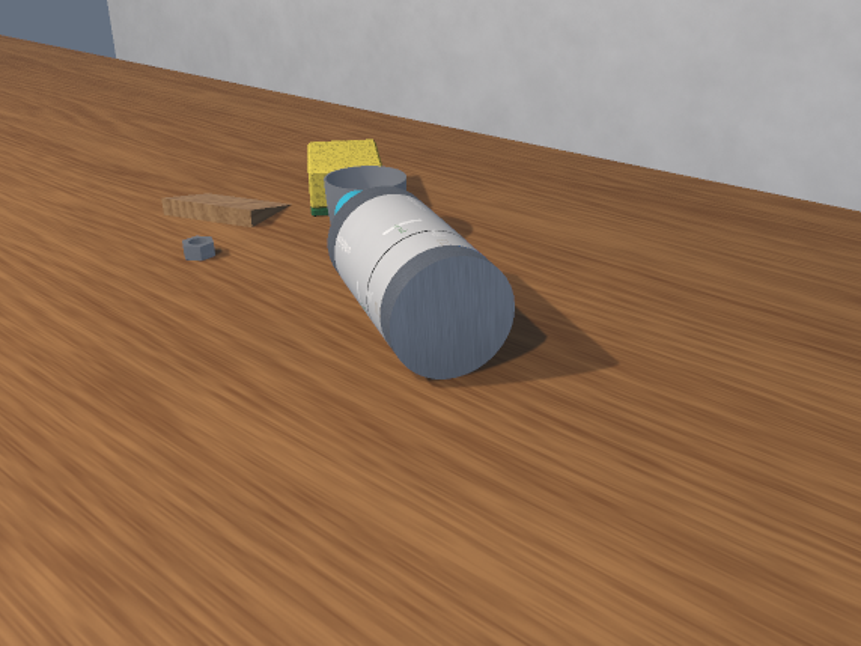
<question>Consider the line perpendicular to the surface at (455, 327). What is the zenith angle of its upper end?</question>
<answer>90 degrees</answer>
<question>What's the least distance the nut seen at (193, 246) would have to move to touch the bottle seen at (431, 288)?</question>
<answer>8.7 cm</answer>
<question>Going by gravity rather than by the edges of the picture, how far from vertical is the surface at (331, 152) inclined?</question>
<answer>90 degrees</answer>
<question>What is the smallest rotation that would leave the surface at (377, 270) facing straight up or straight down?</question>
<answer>59 degrees</answer>
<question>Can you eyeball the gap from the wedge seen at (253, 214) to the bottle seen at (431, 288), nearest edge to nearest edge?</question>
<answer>9.9 cm</answer>
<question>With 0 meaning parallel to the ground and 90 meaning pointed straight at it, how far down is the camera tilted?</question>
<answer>26 degrees</answer>
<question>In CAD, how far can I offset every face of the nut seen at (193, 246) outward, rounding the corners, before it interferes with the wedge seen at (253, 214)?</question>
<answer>4.8 cm</answer>
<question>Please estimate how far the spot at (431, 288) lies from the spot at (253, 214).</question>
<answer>26.8 cm</answer>
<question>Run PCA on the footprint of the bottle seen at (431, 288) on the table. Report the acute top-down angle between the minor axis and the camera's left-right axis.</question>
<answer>20 degrees</answer>
